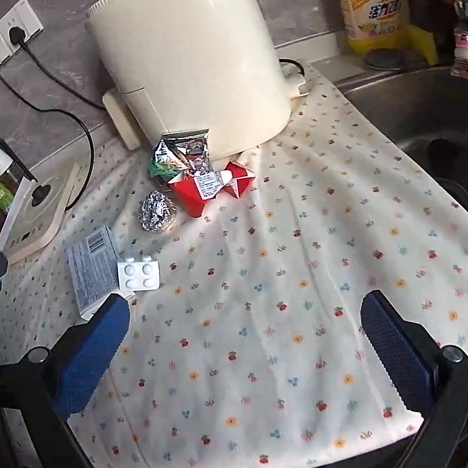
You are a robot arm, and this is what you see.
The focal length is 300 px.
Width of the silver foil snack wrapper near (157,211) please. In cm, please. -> approximately 4 cm
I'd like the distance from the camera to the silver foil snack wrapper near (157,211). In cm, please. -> approximately 31 cm
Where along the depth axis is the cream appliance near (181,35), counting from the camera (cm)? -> approximately 26 cm
